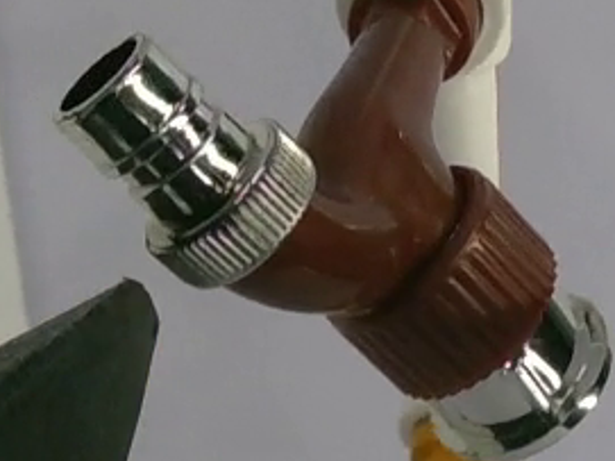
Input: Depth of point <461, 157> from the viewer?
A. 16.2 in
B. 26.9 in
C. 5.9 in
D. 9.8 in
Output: D.
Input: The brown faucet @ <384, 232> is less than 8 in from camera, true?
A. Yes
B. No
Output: A.
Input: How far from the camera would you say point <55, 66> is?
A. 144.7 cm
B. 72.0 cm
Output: B.
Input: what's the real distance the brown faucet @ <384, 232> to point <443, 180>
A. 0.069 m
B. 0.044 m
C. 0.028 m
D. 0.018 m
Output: D.
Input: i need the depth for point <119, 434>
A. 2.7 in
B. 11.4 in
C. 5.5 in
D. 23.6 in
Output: C.
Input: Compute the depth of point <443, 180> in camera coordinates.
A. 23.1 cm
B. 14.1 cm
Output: B.
